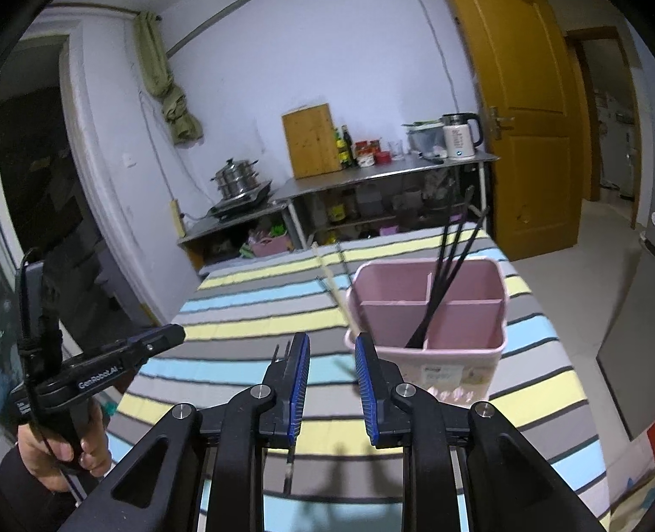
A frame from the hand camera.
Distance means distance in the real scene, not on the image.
1. Based on this photo, what's the distance between pixel column 121, row 248 and pixel column 395, row 177? A rough figure will do.
About 164 centimetres
2. What's the camera's distance to pixel column 324, row 306? A rough figure will do.
About 46 centimetres
3. What distance separates pixel column 178, row 168 from the camera? A rough figure will do.
About 145 centimetres
4. I want to know how far pixel column 482, row 154 is from pixel column 178, row 168. A rough figure will do.
About 182 centimetres
5. How much distance separates the camera from pixel column 395, row 177? A rough figure will do.
About 152 centimetres
